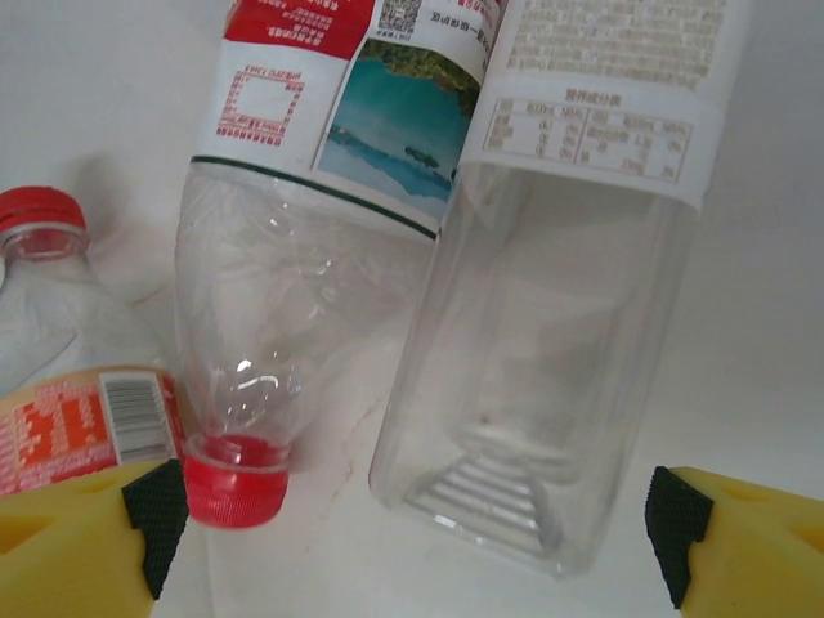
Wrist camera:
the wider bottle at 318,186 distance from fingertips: 7.8 centimetres.
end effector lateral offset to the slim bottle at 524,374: Right by 3.3 centimetres.
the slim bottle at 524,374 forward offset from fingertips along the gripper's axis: 6.1 centimetres.
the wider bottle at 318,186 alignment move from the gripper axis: Left by 2.5 centimetres and up by 4.2 centimetres.
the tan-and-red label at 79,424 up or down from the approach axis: Down.
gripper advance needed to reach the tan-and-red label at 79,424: 4.5 centimetres.
